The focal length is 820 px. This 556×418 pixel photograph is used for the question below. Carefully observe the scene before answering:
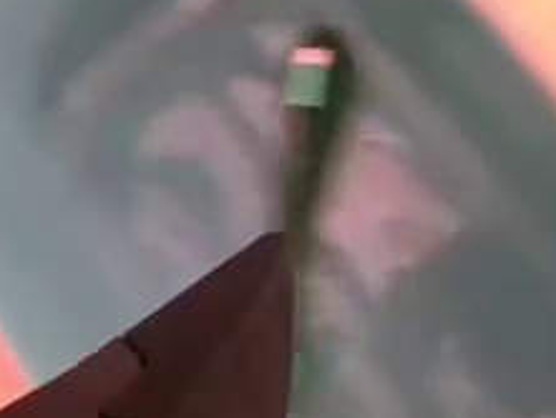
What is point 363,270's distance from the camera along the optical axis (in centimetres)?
33.0

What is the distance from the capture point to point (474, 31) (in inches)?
12.52

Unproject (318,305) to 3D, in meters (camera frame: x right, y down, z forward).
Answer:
(0.017, 0.038, 0.335)

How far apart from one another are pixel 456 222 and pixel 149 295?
13.1 cm

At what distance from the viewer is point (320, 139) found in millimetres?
331

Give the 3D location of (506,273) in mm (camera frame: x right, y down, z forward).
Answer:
(90, 25, 316)

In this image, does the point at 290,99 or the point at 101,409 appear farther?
the point at 290,99

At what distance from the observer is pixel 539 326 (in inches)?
12.28

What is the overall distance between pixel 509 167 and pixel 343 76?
0.253 feet

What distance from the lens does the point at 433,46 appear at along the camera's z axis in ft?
1.056

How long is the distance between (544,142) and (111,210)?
0.598ft

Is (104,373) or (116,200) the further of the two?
(116,200)

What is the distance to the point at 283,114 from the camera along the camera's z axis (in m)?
0.335

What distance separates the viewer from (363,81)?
1.086 ft

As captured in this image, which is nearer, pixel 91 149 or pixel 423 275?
pixel 423 275

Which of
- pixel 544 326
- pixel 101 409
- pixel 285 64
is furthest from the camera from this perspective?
pixel 285 64

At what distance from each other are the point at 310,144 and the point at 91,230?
10.1 centimetres

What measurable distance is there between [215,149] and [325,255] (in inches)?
2.53

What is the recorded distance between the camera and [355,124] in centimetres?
33.2

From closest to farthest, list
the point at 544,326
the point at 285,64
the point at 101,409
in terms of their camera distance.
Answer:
the point at 101,409 < the point at 544,326 < the point at 285,64

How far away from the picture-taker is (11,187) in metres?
0.343

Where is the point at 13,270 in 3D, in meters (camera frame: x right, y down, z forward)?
(-0.097, 0.022, 0.320)

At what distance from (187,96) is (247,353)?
0.279m
